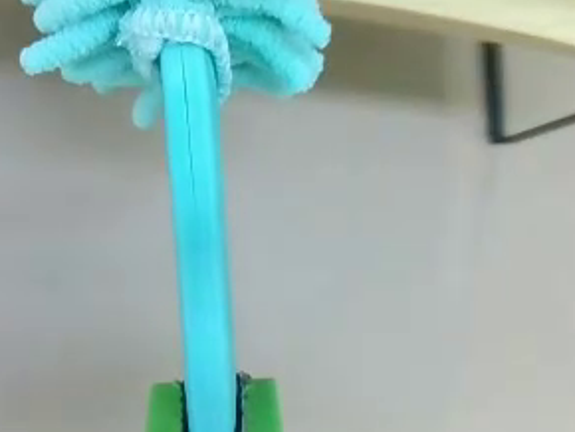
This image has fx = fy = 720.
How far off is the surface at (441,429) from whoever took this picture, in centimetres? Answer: 40.5 centimeters
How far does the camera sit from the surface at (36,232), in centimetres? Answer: 34.2 centimeters
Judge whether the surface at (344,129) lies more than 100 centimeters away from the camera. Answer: No
